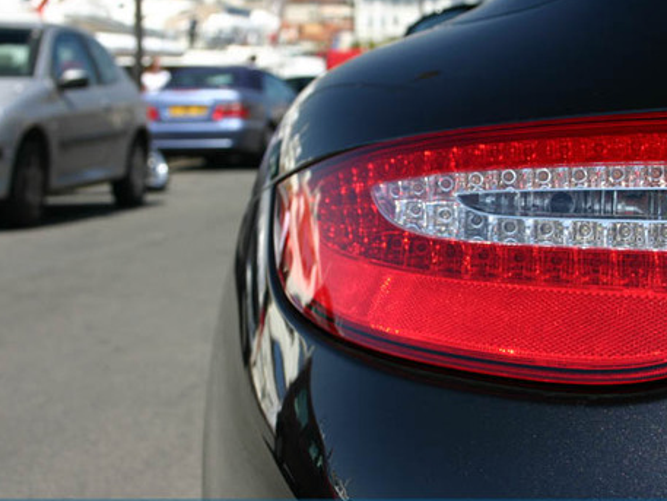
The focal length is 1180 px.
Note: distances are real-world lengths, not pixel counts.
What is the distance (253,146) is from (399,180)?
48.9 feet

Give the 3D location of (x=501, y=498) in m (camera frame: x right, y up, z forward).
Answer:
(0.15, -0.22, 1.04)

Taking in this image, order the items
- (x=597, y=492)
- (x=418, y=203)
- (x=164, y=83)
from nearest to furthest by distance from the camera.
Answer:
1. (x=597, y=492)
2. (x=418, y=203)
3. (x=164, y=83)

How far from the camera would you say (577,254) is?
3.71 ft

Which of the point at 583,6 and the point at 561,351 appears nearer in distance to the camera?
the point at 561,351

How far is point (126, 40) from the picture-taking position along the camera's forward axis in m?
47.9

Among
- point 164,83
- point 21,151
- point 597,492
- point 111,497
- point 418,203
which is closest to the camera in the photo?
point 597,492

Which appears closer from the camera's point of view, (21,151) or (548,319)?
(548,319)

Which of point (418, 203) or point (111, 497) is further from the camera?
point (111, 497)

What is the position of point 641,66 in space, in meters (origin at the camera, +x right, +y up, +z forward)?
(0.32, 0.19, 1.20)

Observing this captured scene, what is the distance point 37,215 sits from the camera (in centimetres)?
878

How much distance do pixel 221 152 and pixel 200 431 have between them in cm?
1244

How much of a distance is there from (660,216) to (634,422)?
0.20m

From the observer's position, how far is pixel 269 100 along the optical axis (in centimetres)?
1689

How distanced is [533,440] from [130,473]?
2.28m

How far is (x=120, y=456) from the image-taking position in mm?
3313

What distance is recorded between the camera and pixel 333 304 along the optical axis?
1.22 metres

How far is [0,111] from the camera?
8.32 metres

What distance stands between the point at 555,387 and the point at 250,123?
15.0 meters

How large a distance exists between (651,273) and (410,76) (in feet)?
1.33

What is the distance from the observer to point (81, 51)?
990cm

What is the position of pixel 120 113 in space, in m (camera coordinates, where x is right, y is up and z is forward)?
(-1.83, 1.18, 10.18)

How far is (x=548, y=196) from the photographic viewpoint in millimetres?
1145
